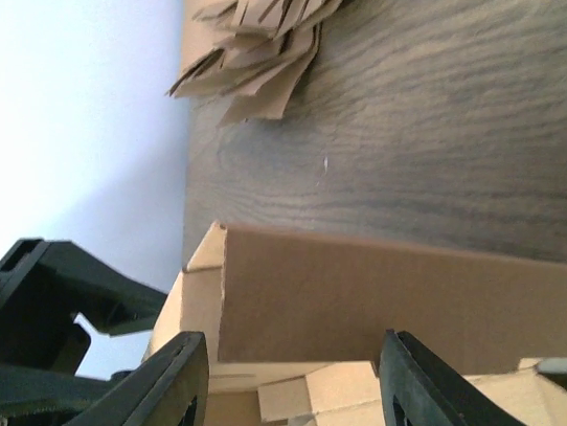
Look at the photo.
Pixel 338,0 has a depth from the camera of 255 millimetres.
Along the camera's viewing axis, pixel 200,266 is 113 millimetres out.
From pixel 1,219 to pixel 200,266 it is 736 millimetres.
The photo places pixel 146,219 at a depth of 790 millimetres.
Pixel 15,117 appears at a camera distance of 688 millimetres.
